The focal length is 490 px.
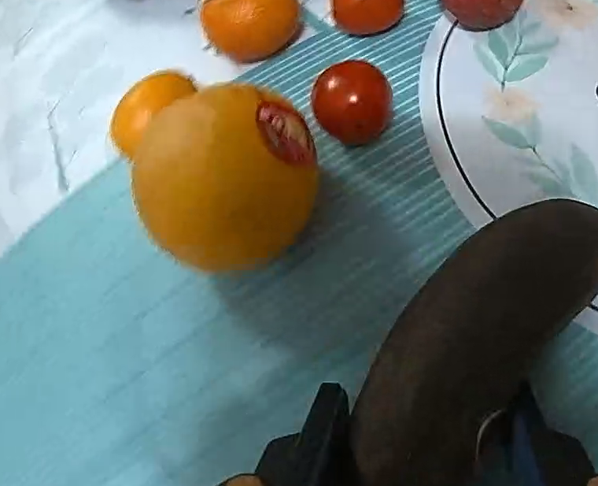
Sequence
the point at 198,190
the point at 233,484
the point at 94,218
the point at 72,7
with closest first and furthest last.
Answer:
the point at 233,484
the point at 198,190
the point at 94,218
the point at 72,7

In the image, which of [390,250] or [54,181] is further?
[54,181]

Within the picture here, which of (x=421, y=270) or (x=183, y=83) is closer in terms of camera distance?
(x=421, y=270)

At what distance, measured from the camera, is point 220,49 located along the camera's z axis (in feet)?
0.64

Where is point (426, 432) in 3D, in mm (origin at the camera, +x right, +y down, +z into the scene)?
(25, 39, 91)

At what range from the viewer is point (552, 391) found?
122 mm

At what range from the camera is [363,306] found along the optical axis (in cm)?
14.8

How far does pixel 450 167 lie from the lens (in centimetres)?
15.8

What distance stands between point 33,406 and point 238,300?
100 mm

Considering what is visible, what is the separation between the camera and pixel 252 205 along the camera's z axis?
12.7 cm

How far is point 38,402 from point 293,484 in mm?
138

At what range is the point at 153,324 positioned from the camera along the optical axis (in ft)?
0.54

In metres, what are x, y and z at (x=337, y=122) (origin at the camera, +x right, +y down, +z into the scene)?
(0.012, -0.040, 0.160)

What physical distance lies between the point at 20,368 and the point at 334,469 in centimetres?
15.1

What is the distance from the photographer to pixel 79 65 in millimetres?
239

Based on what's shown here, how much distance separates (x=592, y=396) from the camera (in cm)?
11.8

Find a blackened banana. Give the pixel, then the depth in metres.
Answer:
(441, 332), 0.102 metres

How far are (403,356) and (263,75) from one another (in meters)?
0.14
